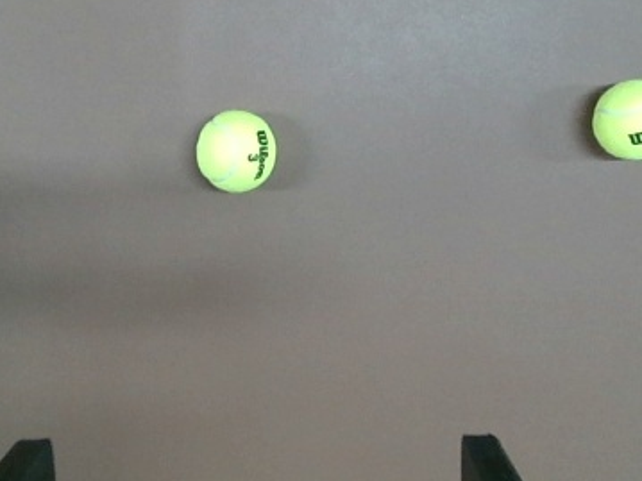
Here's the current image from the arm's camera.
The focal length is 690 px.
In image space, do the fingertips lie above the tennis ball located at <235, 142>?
No.
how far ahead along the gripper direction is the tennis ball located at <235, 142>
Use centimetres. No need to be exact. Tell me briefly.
Close to 40 centimetres.
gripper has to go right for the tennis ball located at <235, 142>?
No
